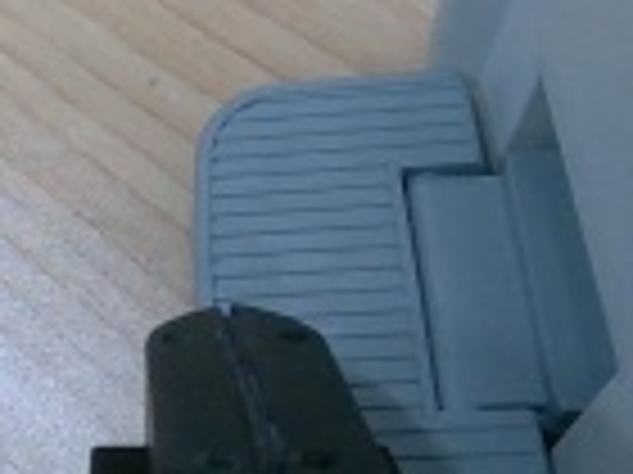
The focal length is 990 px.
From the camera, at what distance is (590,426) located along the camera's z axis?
0.090m

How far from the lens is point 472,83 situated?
14.1 cm

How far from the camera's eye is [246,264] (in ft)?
0.390

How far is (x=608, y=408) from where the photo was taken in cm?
8.7

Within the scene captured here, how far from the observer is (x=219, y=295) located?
0.376 ft

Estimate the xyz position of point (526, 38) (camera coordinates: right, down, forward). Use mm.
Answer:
(25, -24, 129)

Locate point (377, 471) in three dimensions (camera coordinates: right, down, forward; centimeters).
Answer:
(0.4, 1.8, 7.6)

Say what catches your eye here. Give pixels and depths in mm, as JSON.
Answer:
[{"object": "ribbed grey pedal", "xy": [341, 250], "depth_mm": 125}]

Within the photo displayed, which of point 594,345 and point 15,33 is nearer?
point 594,345

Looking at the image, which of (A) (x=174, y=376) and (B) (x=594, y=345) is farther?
(B) (x=594, y=345)

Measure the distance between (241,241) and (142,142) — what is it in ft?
0.127

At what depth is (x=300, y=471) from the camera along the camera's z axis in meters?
0.074

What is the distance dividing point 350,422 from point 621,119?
0.042 meters

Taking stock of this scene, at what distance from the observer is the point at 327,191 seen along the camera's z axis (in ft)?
0.423

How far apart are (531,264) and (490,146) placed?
0.018 m

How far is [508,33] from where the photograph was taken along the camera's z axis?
0.438 feet

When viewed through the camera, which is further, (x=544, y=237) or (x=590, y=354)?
(x=544, y=237)
